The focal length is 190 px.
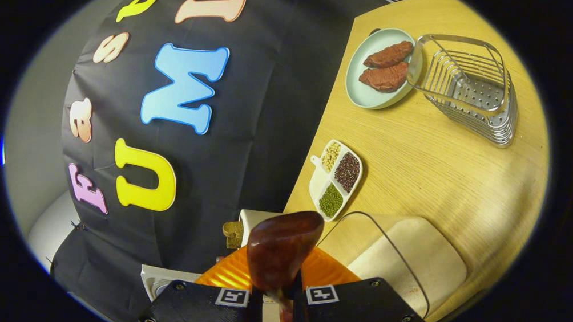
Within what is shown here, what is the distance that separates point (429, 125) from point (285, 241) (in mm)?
253

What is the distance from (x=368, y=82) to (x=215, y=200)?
631mm

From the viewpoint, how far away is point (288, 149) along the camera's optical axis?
611 millimetres

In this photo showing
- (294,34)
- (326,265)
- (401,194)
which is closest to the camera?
(326,265)

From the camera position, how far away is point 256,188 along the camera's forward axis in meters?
0.634

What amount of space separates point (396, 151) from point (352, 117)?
6.66 inches

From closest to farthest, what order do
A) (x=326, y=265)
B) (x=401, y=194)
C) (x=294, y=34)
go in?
(x=326, y=265) → (x=401, y=194) → (x=294, y=34)

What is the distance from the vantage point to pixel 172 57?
17.83 inches

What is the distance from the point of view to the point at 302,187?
1.810 ft

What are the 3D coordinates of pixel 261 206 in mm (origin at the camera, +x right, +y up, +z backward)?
(-93, -192, -656)

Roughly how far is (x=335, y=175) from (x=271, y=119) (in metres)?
0.309

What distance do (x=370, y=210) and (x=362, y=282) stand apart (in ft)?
0.739

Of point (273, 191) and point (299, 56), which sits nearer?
point (299, 56)

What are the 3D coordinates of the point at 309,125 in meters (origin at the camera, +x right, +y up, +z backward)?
(0.076, 0.133, -0.595)

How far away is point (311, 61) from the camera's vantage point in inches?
20.64

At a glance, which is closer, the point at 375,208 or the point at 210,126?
the point at 375,208

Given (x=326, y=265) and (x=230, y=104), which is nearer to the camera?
(x=326, y=265)

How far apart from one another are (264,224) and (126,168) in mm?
784

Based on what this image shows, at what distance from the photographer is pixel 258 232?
7.2 centimetres

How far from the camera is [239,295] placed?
0.060 meters

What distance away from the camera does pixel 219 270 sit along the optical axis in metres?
0.085

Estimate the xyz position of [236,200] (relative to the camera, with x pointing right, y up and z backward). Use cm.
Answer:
(-18.0, -16.3, -63.5)

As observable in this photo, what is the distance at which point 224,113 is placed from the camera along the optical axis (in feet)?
1.794
